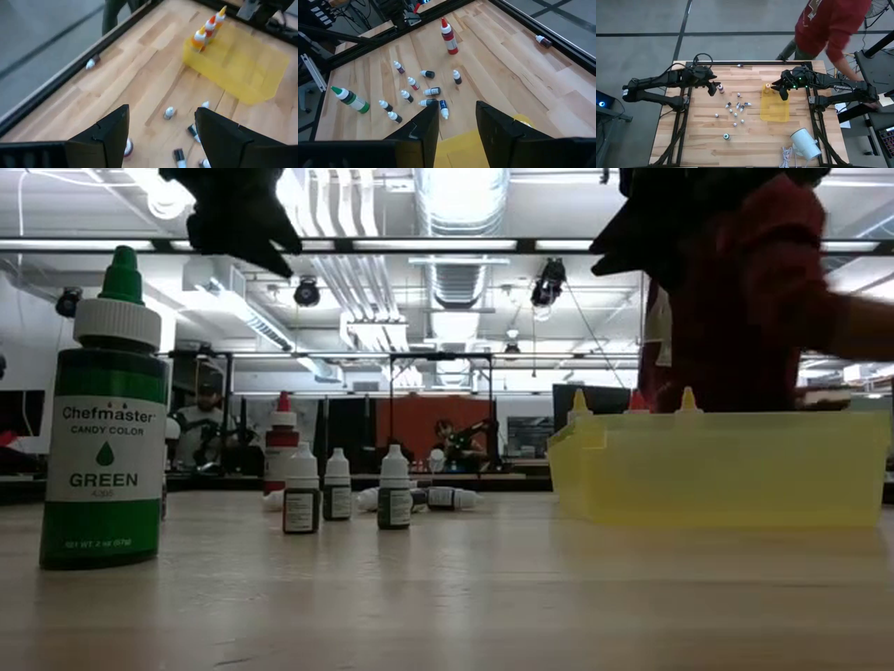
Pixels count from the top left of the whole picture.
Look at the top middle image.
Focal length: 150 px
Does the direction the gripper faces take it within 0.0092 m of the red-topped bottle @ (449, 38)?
No.
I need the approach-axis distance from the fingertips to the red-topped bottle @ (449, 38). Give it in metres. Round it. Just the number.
0.36
